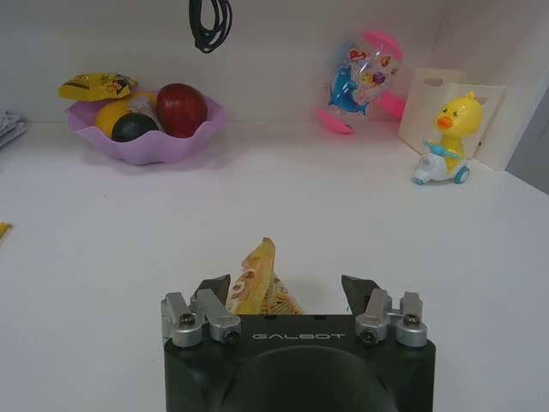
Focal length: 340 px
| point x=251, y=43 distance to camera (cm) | 56.3 |
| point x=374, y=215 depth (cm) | 39.8 |
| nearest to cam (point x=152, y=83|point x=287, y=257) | point x=287, y=257 |
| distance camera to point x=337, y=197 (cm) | 42.8 |
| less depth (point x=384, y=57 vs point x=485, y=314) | point x=485, y=314 |
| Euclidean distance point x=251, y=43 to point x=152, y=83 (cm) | 18.0 |
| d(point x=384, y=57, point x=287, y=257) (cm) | 39.0 |
